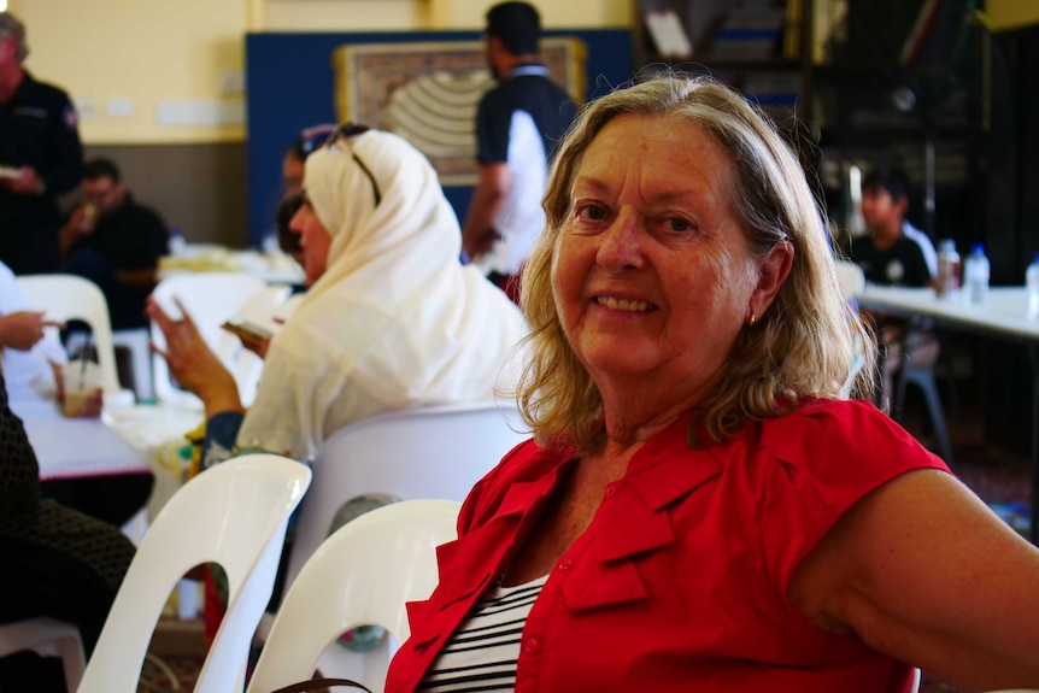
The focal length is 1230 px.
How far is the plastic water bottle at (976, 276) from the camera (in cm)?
491.0
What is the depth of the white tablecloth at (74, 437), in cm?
266.6
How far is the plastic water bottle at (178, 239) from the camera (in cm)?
699.2
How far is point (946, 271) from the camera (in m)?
5.09
